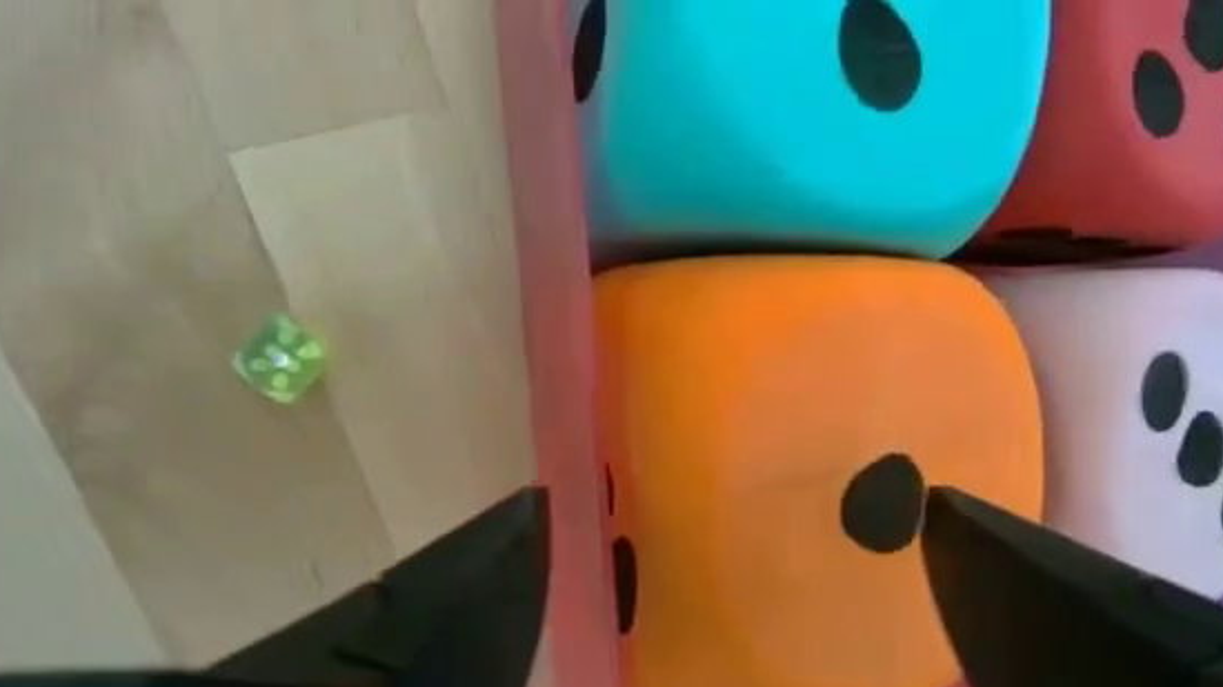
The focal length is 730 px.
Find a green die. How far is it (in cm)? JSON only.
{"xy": [276, 363], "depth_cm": 14.6}
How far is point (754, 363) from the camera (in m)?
0.131
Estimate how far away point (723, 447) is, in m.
0.130
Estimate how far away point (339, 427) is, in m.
0.150
